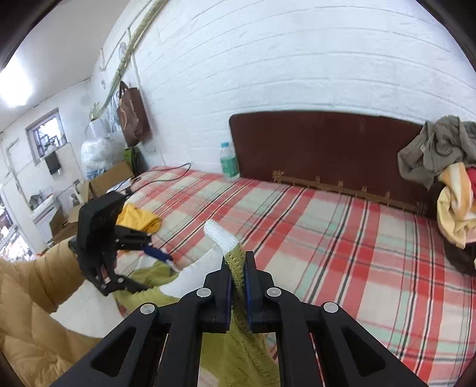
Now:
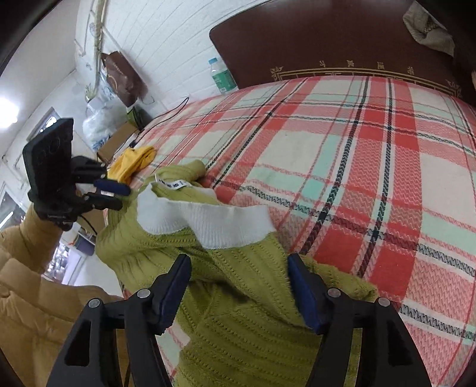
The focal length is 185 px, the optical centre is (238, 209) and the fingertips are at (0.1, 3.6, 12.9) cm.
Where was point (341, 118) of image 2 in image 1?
[321, 247]
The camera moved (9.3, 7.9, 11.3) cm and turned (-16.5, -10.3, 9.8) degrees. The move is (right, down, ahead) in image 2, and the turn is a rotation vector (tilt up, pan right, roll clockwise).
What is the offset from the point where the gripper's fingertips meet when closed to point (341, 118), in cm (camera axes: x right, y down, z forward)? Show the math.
Match in image 1: (321, 247)
Lens distortion: too large to triangulate
Estimated depth ≈ 21.2 cm
Right of the camera ≈ 14.8 cm
Down from the camera ≈ -13.2 cm
From the fingertips = (right, down, depth) - fingertips = (14.8, -13.2, 21.2) - (0.1, 3.6, 12.9) = (14.7, -16.8, 8.3) cm
Is that point where the fingertips would close? no
